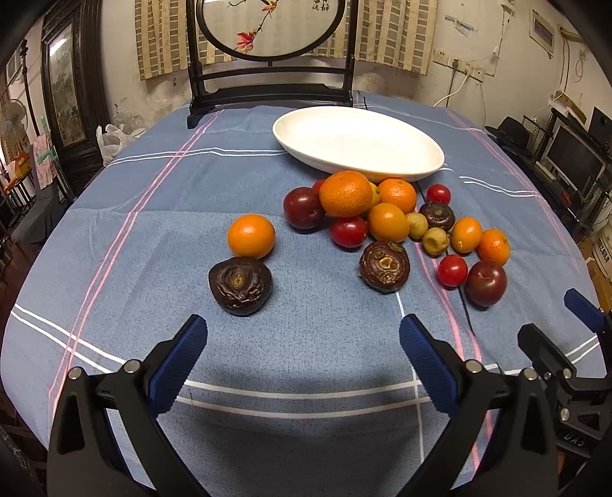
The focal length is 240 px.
Q: In the actual world, the orange seen at 251,235 is how far from the dark wrinkled fruit seen at 241,282?
(A) 2.0 centimeters (B) 1.1 centimeters (C) 3.8 centimeters
A: C
Q: Quick check: width of the dark wrinkled fruit seen at 241,282?
(A) 4.5 centimeters (B) 2.9 centimeters
A: A
Q: Estimate the distance from the camera to the dark wrinkled fruit seen at 241,282.
(A) 74.1 centimeters (B) 7.5 centimeters (C) 34.5 centimeters (D) 16.0 centimeters
A: D
Q: Estimate the distance from the camera to the white plate.
(A) 34.7 centimeters (B) 22.8 centimeters
A: A
Q: open gripper how much for the orange seen at 251,235?
(A) 3.8 centimeters (B) 8.2 centimeters
A: A
